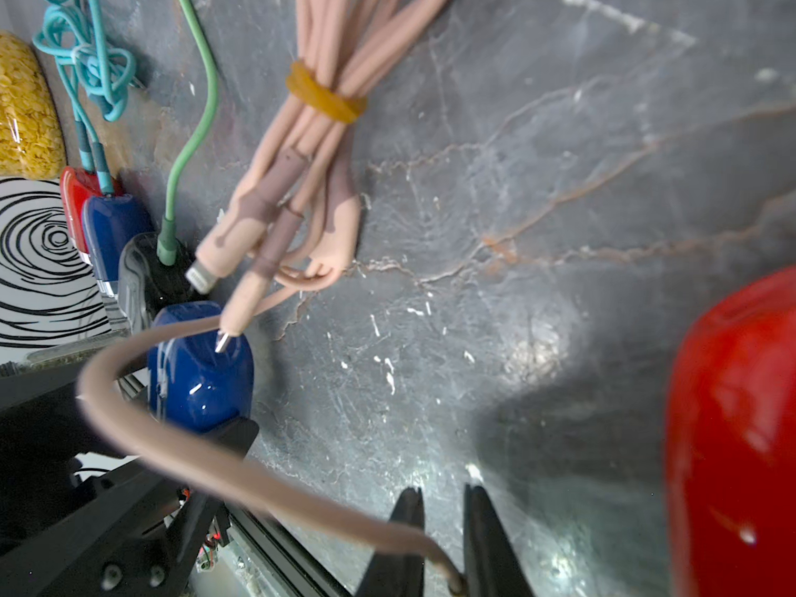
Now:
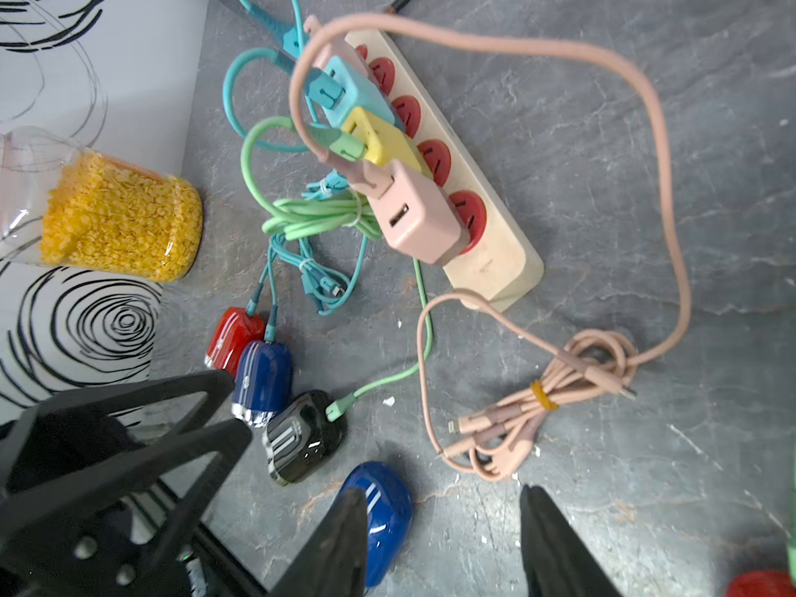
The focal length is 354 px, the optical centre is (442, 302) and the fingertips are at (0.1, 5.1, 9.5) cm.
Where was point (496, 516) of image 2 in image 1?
[347, 327]
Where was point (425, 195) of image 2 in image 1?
out of view
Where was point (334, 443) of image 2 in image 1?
[177, 291]
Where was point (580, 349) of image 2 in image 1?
out of view
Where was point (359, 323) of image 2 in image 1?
[167, 120]
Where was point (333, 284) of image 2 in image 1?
[108, 67]
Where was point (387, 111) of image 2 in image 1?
out of view
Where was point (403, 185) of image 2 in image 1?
out of view
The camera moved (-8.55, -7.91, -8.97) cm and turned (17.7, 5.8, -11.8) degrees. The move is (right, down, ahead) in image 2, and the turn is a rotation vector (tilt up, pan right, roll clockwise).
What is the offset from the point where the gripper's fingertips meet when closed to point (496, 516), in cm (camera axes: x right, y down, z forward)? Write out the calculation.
In image 1: (347, 327)
Lens distortion: small
Corrected for the turn = (347, 327) rotated by (-17.7, -5.8, 11.8) degrees = (284, 419)
Parallax in x = 284 − 496 = -212 px
Pixels from centre = 284 − 442 = -158 px
Depth = (focal length × move right − pixels from centre × move ahead) / parallax = (354 × (-8.55) − (-158) × (-8.97)) / (-212) = (-3026.7 − 1417.26) / (-212) = -4443.96 / (-212) = 21.0 cm
Right of the camera ≈ 3.2 cm
Down from the camera ≈ 11.8 cm
From the fingertips = (right, down, depth) − fingertips = (3.2, 11.8, 21.0) − (0.1, 5.1, 9.5) = (3.1, 6.7, 11.5) cm
Between the fingers? no
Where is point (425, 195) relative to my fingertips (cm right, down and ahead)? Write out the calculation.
In image 1: out of view, so can't triangulate
Depth by eye ≈ 17.4 cm
Right of the camera ≈ -0.8 cm
Down from the camera ≈ -4.9 cm
From the fingertips = (right, down, depth) − fingertips = (-0.8, -4.9, 17.4) − (0.1, 5.1, 9.5) = (-0.9, -10.0, 7.9) cm
Between the fingers? no
